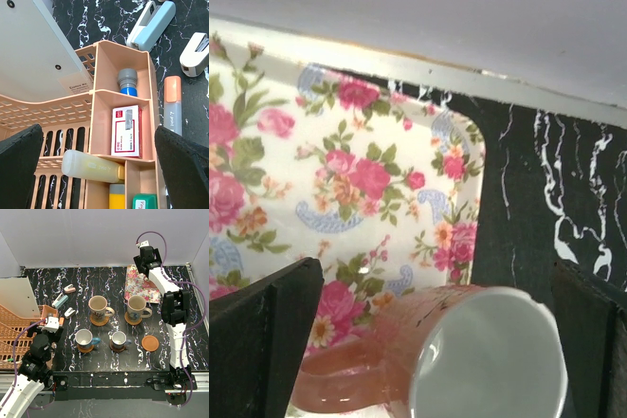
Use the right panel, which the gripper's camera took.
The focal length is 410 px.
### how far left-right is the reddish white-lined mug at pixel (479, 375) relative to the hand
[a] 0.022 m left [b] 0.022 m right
b

